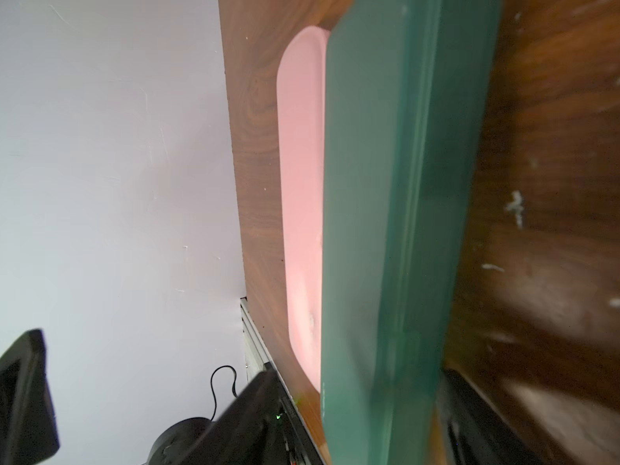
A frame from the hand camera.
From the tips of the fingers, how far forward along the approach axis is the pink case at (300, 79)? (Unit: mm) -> 119 millimetres more.
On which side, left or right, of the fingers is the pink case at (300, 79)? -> It's left for the pink case at (300, 79).
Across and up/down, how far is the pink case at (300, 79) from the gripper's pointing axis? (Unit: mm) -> It's 33 millimetres left and 97 millimetres up in the gripper's frame.
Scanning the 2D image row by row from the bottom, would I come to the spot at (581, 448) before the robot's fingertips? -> Yes.
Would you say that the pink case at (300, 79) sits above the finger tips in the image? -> Yes.
